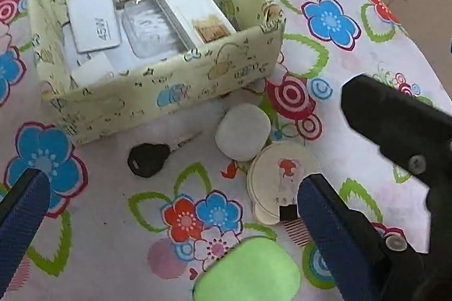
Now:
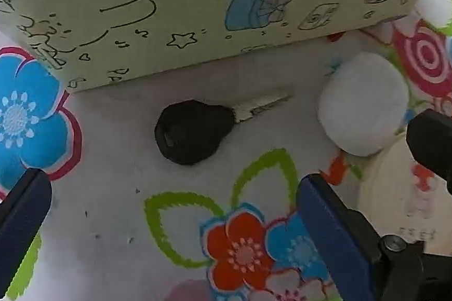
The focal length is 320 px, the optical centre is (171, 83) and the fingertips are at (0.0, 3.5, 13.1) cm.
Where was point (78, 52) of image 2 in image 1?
[86, 126]
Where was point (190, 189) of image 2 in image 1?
[151, 189]
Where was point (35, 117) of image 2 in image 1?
[56, 163]
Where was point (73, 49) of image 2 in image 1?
[84, 125]
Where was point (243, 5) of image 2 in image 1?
[165, 95]
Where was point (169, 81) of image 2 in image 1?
[131, 133]
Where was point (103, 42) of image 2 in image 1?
[98, 120]
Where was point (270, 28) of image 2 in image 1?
[182, 101]
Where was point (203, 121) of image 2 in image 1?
[153, 153]
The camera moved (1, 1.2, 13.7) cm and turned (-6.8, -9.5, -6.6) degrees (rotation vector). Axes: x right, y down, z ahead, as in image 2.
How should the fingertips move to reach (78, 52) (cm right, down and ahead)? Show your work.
Same point in image 1: (86, 126)
Lens distortion: small
Without the rotation = (86, 126) rotated by (6.8, 9.5, 6.6) degrees = (139, 80)
Shift in x = 139 - 78 = 61 px
Pixels from centre = 139 - 171 = -32 px
Depth = (focal length · move right - pixels from centre · move ahead) / shift = (320 · 1 - (-32) · 13.7) / 61 = (320 - (-438.4)) / 61 = 758.4 / 61 = 12.4 cm
Right of the camera = (x - centre x) · depth / focal length = (78 - 171) · 12.4 / 320 = -3.6 cm
Down from the camera = (y - centre y) · depth / focal length = (52 - 83) · 12.4 / 320 = -1.2 cm
From the fingertips = (right, down, depth) - fingertips = (-3.6, -1.2, 12.4) - (0.0, 3.5, 13.1) = (-3.6, -4.7, -0.7) cm
Between the fingers? no
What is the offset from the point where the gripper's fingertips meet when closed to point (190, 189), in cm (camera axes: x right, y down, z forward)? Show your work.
Same point in image 1: (151, 189)
Lens distortion: too large to triangulate
Depth ≈ 14.7 cm
Right of the camera ≈ 0.9 cm
Down from the camera ≈ 5.1 cm
From the fingertips = (right, down, depth) - fingertips = (0.9, 5.1, 14.7) - (0.0, 3.5, 13.1) = (0.9, 1.6, 1.6) cm
Between the fingers? no
